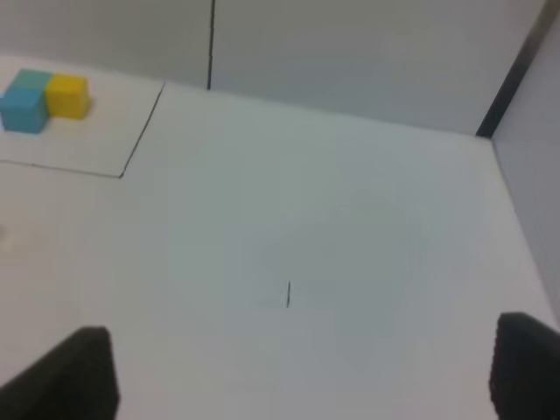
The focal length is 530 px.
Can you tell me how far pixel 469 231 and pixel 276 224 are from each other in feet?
0.746

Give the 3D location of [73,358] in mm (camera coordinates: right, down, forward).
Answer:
(-39, 27, 100)

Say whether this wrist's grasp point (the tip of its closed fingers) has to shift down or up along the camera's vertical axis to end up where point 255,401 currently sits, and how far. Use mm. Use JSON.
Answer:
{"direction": "down", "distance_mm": 126}

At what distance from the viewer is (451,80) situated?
733 millimetres

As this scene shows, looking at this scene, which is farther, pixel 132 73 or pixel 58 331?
pixel 132 73

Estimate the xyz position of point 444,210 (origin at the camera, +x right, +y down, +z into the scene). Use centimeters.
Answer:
(19.5, 0.0, 64.6)

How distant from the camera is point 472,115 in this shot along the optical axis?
30.36 inches

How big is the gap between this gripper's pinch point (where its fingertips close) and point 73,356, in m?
0.046

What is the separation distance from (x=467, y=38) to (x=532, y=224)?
0.818 ft

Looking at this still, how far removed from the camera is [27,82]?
0.645 metres

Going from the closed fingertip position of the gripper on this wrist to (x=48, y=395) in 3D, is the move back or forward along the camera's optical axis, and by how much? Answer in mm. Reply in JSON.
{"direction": "back", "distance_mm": 30}

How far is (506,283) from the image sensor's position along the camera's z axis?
574 mm

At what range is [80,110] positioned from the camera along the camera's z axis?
26.11 inches

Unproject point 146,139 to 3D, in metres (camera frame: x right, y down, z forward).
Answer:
(-0.167, -0.088, 0.659)

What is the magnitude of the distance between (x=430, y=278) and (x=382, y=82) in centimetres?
30.6

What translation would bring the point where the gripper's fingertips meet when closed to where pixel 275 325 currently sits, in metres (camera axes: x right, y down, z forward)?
(-0.009, 0.077, 0.374)

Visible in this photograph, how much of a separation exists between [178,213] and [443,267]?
0.958ft

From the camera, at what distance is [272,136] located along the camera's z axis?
0.704 meters

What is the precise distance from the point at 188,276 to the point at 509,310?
1.072ft

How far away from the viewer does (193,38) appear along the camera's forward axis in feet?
2.339

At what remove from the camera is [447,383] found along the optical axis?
1.561 ft

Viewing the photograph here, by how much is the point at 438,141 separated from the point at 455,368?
363 millimetres

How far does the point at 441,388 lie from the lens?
47.1 centimetres

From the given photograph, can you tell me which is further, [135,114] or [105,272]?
[135,114]
